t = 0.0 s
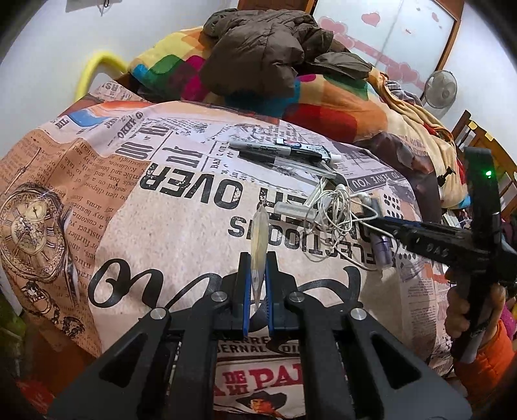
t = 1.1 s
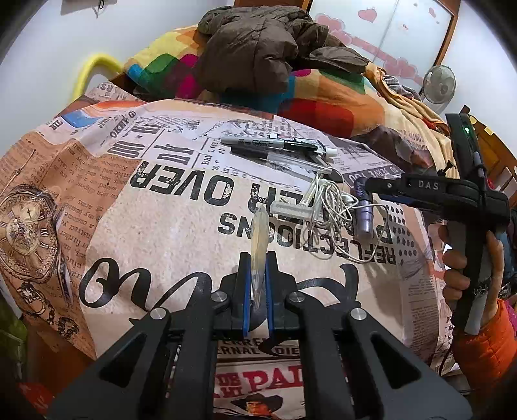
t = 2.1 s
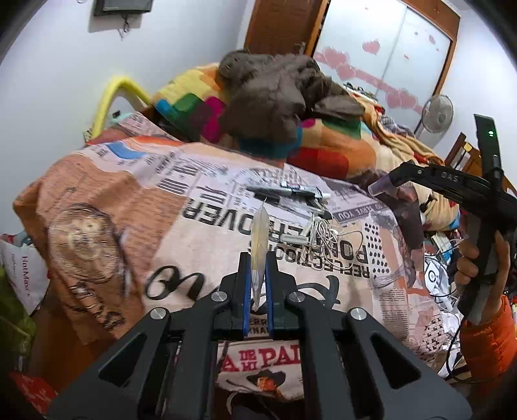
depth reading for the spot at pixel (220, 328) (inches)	2.4
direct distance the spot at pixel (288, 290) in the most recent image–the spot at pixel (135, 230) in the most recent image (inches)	10.3
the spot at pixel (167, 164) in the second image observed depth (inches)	8.5
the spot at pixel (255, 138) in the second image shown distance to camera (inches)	10.8
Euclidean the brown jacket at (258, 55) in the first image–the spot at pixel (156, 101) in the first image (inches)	15.2
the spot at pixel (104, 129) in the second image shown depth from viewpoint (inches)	8.9
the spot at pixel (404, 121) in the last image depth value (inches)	65.9
